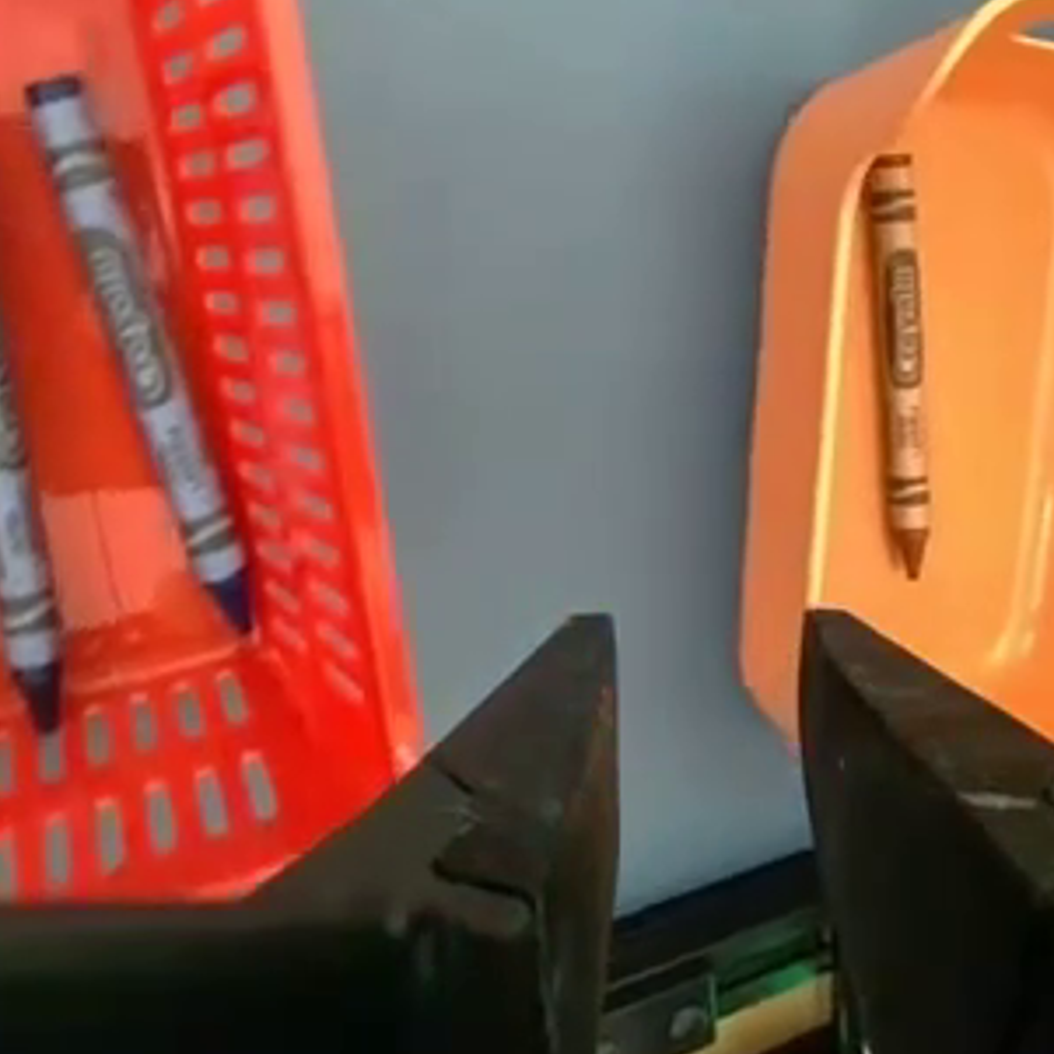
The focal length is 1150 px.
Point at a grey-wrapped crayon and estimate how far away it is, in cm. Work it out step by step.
Pixel: (110, 246)
Edge pixels: (51, 81), (245, 630)
Apparent size = √((245 − 51)² + (630 − 81)²) = 582 px
True size ≈ 9.0 cm
Depth = focal length × true size / apparent size = 1150 × 9.0 / 582 = 17.8 cm
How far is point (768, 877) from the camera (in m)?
0.258
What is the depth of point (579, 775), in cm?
7.0
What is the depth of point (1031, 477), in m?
0.268
